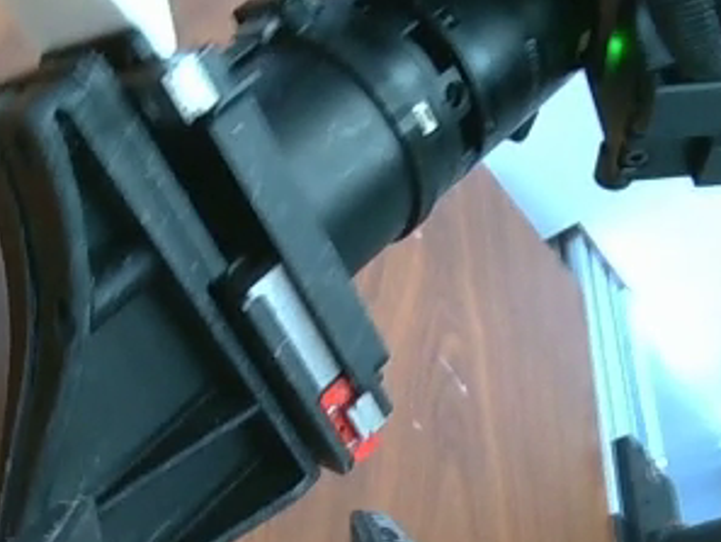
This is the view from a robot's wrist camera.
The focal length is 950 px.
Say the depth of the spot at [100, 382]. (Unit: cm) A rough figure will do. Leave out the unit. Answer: 19
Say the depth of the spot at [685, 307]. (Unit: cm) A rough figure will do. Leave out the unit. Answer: 82
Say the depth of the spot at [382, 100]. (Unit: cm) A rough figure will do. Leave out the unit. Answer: 21
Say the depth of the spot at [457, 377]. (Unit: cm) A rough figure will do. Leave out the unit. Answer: 48
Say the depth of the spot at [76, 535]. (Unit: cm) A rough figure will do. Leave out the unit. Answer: 13
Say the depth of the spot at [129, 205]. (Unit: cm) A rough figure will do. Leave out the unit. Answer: 17
